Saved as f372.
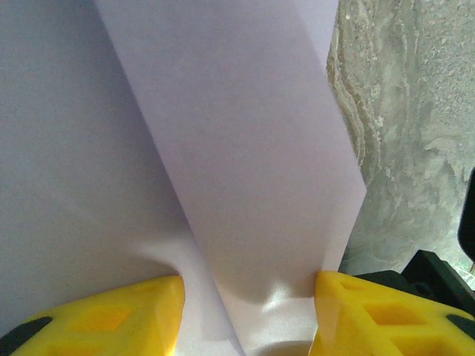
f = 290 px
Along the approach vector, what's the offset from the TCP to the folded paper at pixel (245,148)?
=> about 0.007m
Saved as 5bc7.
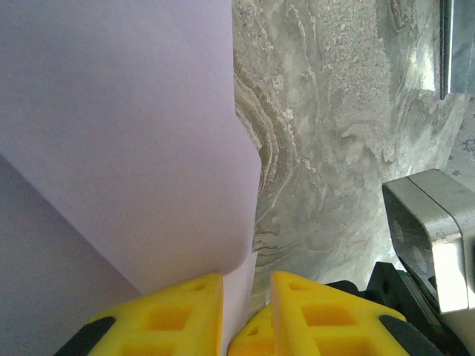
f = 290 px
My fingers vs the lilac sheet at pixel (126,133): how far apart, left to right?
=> left by 0.028m
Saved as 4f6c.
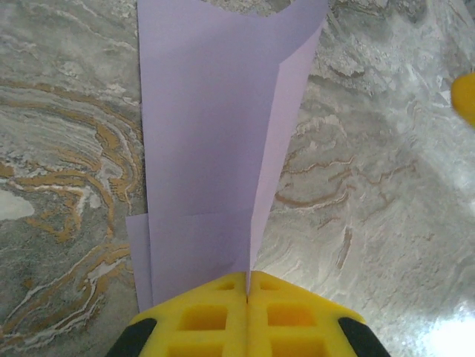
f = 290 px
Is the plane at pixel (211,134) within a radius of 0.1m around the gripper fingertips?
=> yes
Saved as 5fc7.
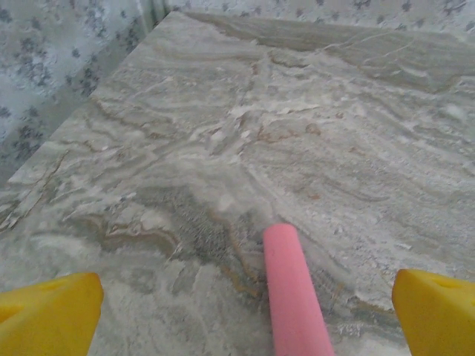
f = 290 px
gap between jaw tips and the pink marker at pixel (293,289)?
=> about 0.067m
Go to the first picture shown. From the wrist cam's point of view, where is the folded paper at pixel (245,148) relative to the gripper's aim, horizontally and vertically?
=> left by 0.000m, then up by 0.044m
